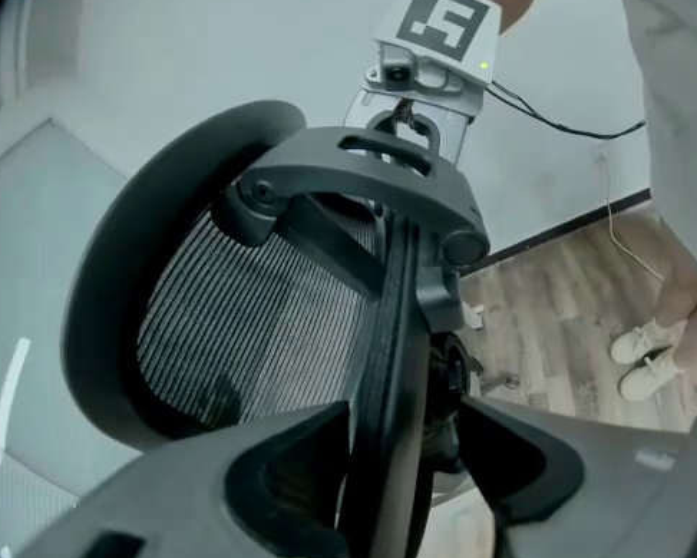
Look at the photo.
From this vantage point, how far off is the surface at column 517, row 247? around 1000 mm
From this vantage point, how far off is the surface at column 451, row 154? around 175 mm
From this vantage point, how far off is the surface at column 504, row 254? around 1070 mm
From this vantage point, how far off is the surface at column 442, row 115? around 161 mm
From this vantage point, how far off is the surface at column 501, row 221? around 941 mm
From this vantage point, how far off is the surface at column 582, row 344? around 542 mm
